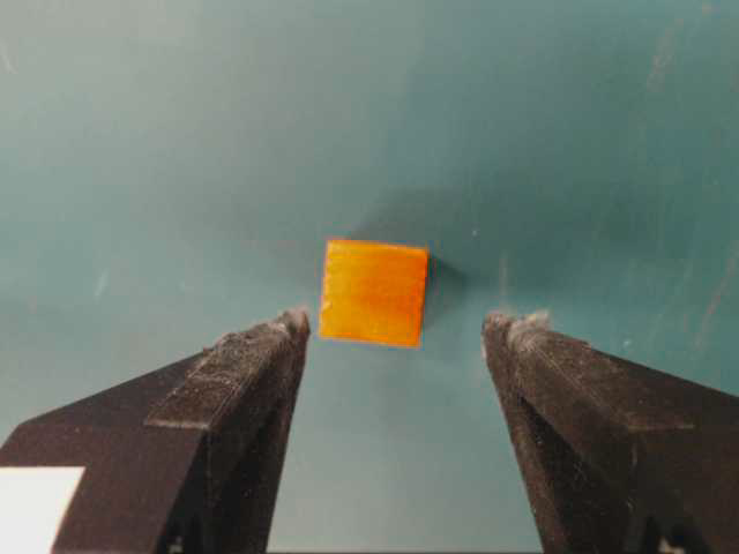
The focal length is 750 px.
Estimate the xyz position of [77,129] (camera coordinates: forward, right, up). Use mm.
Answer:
(205, -79, 43)

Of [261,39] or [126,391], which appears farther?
[261,39]

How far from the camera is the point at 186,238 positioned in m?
0.206

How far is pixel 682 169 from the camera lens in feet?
0.636

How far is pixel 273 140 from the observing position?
0.662 feet

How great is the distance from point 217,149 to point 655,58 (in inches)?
4.60

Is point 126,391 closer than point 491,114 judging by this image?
Yes

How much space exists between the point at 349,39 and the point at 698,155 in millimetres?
95

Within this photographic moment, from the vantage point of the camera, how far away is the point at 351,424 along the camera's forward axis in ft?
0.678

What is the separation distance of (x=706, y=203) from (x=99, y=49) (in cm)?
16.6

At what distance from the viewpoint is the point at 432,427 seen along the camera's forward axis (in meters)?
0.205

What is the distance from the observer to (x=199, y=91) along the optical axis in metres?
0.202

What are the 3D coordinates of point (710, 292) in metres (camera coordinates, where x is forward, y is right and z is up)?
(0.195, 0.090, -0.001)

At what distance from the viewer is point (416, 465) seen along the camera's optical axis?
0.677 feet

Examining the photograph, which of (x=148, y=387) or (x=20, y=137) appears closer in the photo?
(x=148, y=387)

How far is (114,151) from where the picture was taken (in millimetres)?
205

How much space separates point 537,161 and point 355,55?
0.055m

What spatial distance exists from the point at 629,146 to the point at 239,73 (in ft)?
0.343

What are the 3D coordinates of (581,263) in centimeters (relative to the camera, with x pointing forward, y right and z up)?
(19.8, 5.7, 0.6)

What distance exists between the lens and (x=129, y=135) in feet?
0.671
